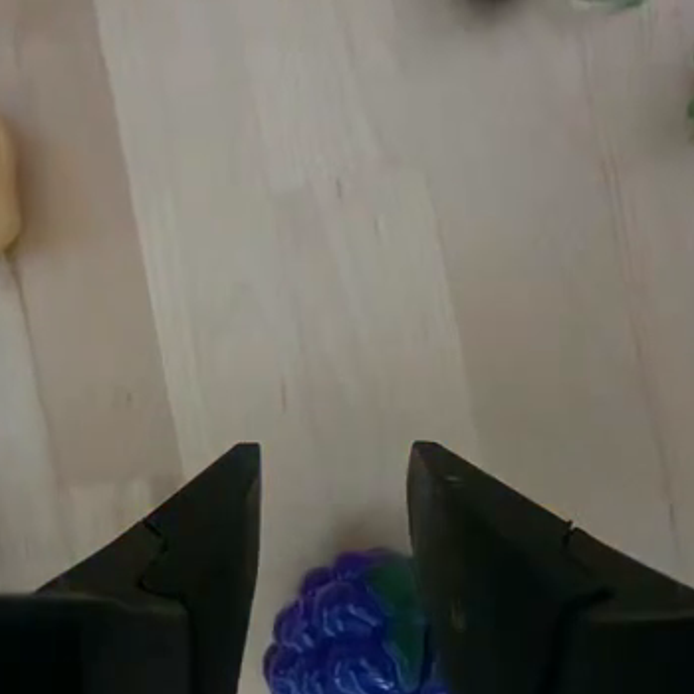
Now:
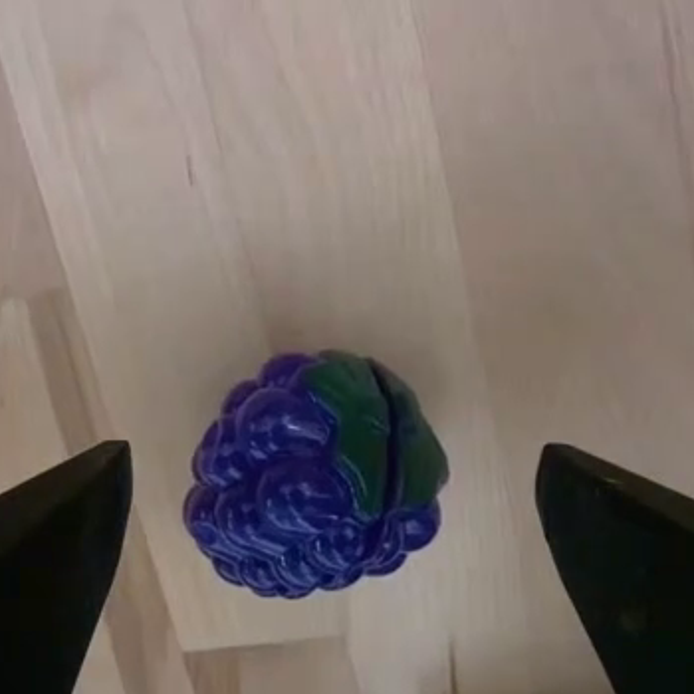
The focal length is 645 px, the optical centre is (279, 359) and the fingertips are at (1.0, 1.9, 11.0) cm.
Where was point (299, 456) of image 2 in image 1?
[359, 637]
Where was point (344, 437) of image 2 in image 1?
[392, 627]
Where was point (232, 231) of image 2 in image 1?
[313, 446]
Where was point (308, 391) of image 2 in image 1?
[366, 585]
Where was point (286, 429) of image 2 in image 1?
[350, 614]
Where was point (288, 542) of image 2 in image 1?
out of view
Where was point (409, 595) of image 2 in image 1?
out of view
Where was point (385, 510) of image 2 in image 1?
[421, 684]
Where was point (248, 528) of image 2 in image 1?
[318, 688]
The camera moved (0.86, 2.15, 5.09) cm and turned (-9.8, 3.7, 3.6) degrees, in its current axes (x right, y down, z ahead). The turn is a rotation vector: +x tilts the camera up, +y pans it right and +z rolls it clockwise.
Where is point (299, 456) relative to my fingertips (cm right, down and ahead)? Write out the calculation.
Same point in image 1: (359, 637)
Lens distortion: small
Corrected for the turn = (359, 637) rotated by (9.8, -3.7, -3.6) degrees = (327, 509)
Shift in y = 509 − 456 = 53 px
Pixels from centre = 509 − 359 = 150 px
Depth = (focal length × move down − pixels from centre × move ahead) / shift = (645 × 2.15 − 150 × 5.09) / 53 = (1386.75 − 763.5) / 53 = 623.25 / 53 = 11.8 cm
Right of the camera = (x − centre x) × depth / focal length = (299 − 279) × 11.8 / 645 = 0.4 cm
Down from the camera = (y − centre y) × depth / focal length = (456 − 359) × 11.8 / 645 = 1.8 cm
From the fingertips = (right, down, depth) − fingertips = (0.4, 1.8, 11.8) − (1.0, 1.9, 11.0) = (-0.6, -0.1, 0.8) cm
Would the fingertips close on that exact spot? maybe
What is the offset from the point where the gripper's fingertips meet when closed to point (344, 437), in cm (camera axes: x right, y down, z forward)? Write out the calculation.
Same point in image 1: (392, 627)
Lens distortion: small
Corrected for the turn = (392, 627) rotated by (9.8, -3.7, -3.6) degrees = (357, 498)
Shift in y = 498 − 437 = 61 px
Pixels from centre = 498 − 359 = 139 px
Depth = (focal length × move down − pixels from centre × move ahead) / shift = (645 × 2.15 − 139 × 5.09) / 61 = (1386.75 − 707.51) / 61 = 679.24 / 61 = 11.1 cm
Right of the camera = (x − centre x) × depth / focal length = (344 − 279) × 11.1 / 645 = 1.1 cm
Down from the camera = (y − centre y) × depth / focal length = (437 − 359) × 11.1 / 645 = 1.3 cm
From the fingertips = (right, down, depth) − fingertips = (1.1, 1.3, 11.1) − (1.0, 1.9, 11.0) = (0.1, -0.6, 0.1) cm
Would the fingertips close on that exact spot? yes
